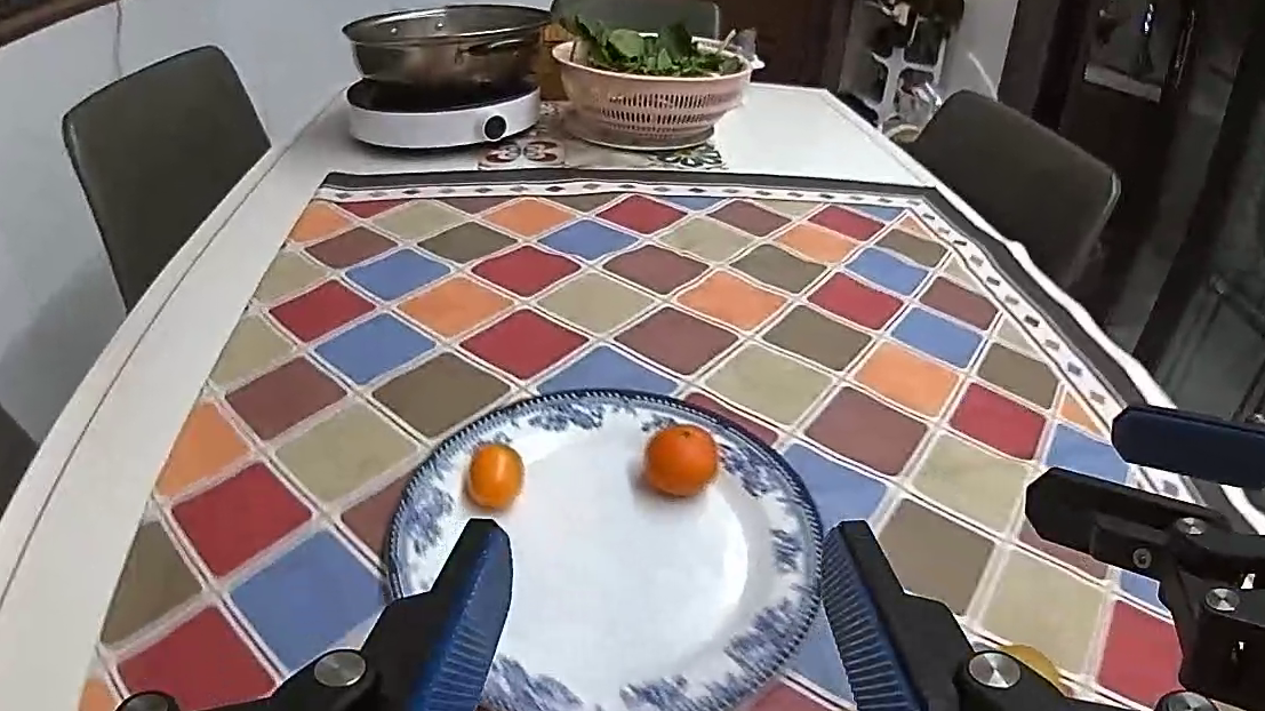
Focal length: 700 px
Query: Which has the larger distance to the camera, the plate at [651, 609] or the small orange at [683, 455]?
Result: the small orange
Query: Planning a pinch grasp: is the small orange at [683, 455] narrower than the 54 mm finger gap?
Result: yep
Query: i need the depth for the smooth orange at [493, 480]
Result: around 347 mm
